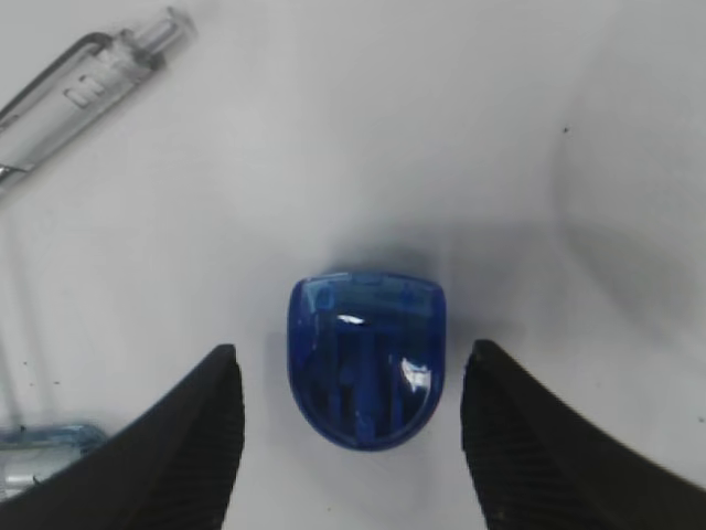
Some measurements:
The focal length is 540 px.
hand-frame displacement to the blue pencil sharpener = right: 0.4 cm, up: 0.5 cm and forward: 0.3 cm
